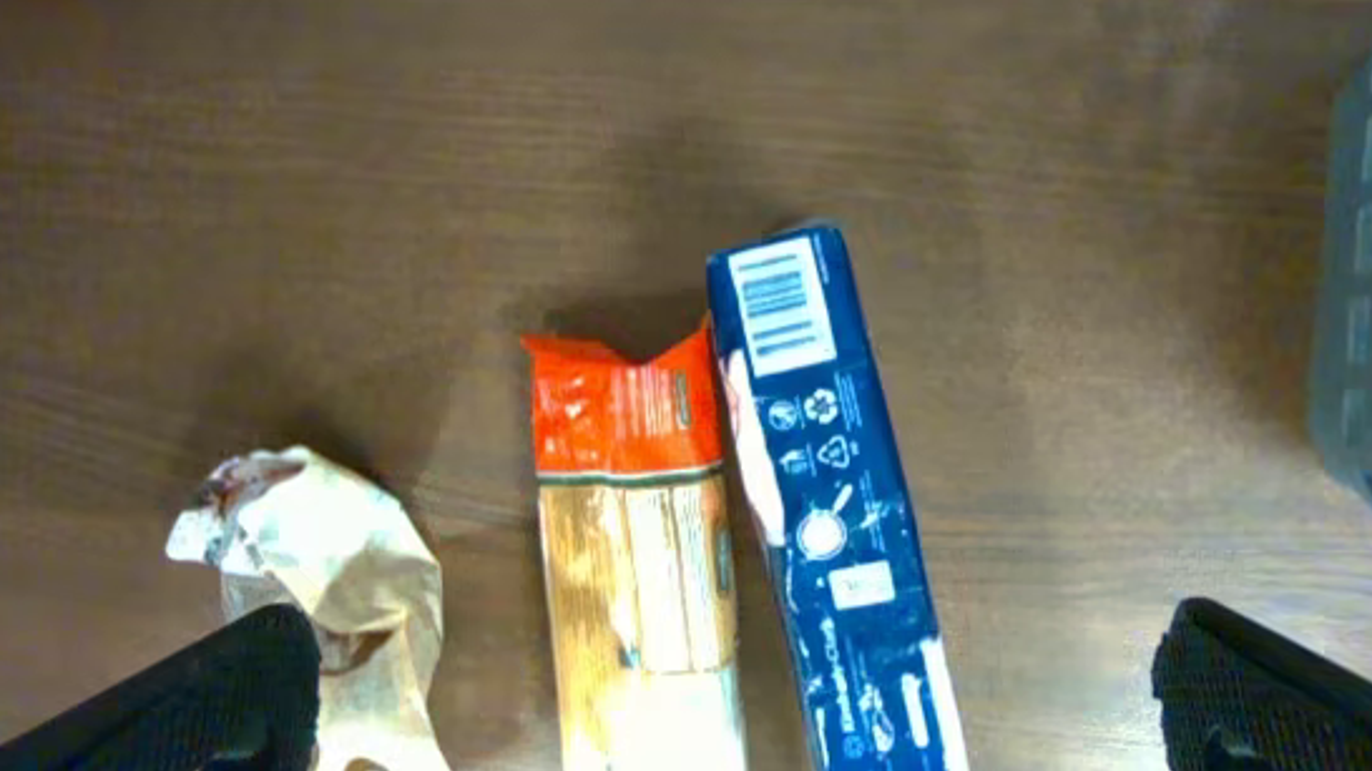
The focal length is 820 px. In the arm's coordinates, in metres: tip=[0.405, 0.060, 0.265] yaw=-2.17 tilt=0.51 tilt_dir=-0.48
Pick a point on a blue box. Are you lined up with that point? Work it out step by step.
Blue box: pixel (815, 435)
Where the gripper would land: (797, 482)
Offset right in the image ≈ 0.007 m
Offset up in the image ≈ 0.017 m
Image right, in the arm's axes = (cos(yaw), sin(yaw)) = (cos(-2.17), sin(-2.17)) = (-0.564, -0.826)
Image up, in the arm's axes = (-sin(yaw), cos(yaw)) = (0.826, -0.564)
Move = offset right × image right + offset up × image up = 0.007 × (-0.564, -0.826) + 0.017 × (0.826, -0.564) = (0.010, -0.015) m
Target = tip + move = (0.405, 0.060) + (0.010, -0.015) = (0.415, 0.045) m
Length of the move = √(0.010² + (-0.015)²) = 0.018 m
Lined up (within 0.02 m)? 0.018 < 0.02, so yes
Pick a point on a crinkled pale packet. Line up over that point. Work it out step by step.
Crinkled pale packet: pixel (312, 543)
Where the gripper would land: (797, 482)
Offset right in the image ≈ -0.205 m
Offset up in the image ≈ -0.033 m
Image right, in the arm's axes = (cos(yaw), sin(yaw)) = (cos(-2.17), sin(-2.17)) = (-0.564, -0.826)
Image up, in the arm's axes = (-sin(yaw), cos(yaw)) = (0.826, -0.564)
Move = offset right × image right + offset up × image up = -0.205 × (-0.564, -0.826) + (-0.033) × (0.826, -0.564) = (0.088, 0.188) m
Target = tip + move = (0.405, 0.060) + (0.088, 0.188) = (0.493, 0.248) m
Length of the move = √(0.088² + 0.188²) = 0.208 m
Already lined up (within 0.02 m)? 0.208 ≥ 0.02, so no
